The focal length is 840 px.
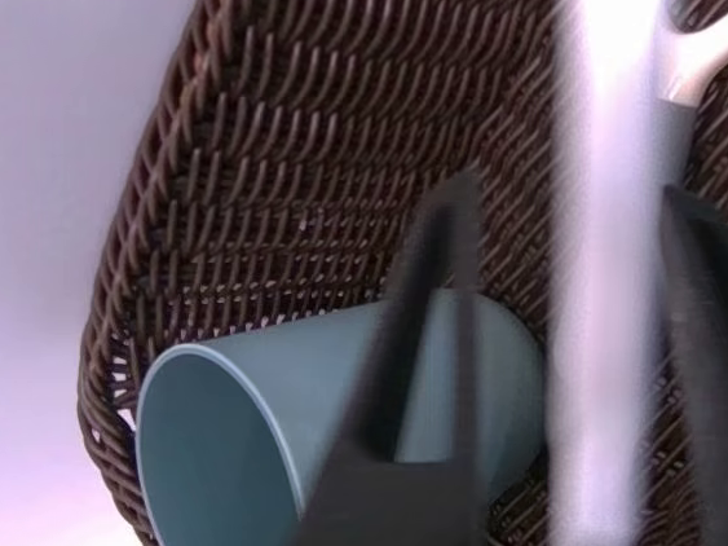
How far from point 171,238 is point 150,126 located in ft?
0.12

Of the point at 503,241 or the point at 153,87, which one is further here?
the point at 503,241

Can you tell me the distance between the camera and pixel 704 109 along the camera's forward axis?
0.22 meters

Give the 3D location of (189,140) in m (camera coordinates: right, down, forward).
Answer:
(-0.046, -0.036, 0.235)

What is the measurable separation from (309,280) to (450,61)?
93mm

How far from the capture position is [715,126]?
0.22 metres

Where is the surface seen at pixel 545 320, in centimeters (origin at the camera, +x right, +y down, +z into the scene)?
(6.0, 1.5, 26.9)

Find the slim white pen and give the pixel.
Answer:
(604, 154)

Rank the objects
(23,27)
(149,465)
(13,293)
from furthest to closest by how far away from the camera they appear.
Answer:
(13,293)
(149,465)
(23,27)

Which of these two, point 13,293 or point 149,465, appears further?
point 13,293

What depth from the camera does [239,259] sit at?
0.28 metres

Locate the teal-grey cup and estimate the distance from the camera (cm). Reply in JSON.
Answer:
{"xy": [238, 465], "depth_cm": 24.9}

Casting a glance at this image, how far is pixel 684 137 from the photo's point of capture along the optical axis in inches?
8.37

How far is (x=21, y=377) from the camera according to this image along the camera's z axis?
31.9 centimetres

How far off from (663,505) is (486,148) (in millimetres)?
129

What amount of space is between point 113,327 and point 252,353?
86 mm

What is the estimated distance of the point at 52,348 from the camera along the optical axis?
315mm

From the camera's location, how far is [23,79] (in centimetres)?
22.6

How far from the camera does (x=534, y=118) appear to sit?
0.27m
